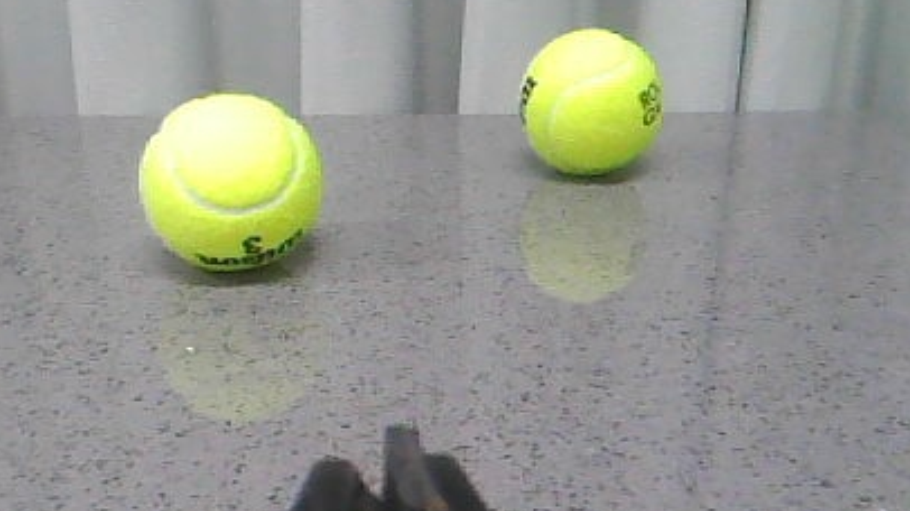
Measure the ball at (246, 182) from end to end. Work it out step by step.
Actual span ~ 6.9 cm
Edge pixels: (140, 182), (321, 182)
Span in pixels = 321 - 140 = 181 px
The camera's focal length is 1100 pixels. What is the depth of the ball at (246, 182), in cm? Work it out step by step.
Depth = focal length * actual span / span in pixels = 1100 * 6.9 / 181 = 41.9 cm
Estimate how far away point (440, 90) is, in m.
0.669
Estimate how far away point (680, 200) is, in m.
0.506
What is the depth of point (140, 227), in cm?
49.8
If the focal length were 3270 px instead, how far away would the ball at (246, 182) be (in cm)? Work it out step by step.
Depth = focal length * actual span / span in pixels = 3270 * 6.9 / 181 = 124.7 cm
